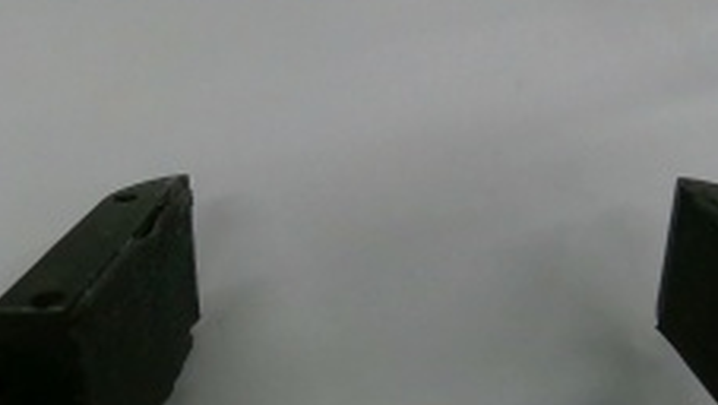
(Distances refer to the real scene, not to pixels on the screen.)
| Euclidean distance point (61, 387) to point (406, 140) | 8.5 cm. |
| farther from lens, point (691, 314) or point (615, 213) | Point (615, 213). |
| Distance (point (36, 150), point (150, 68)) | 2.8 cm. |
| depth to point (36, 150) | 13.5 cm. |
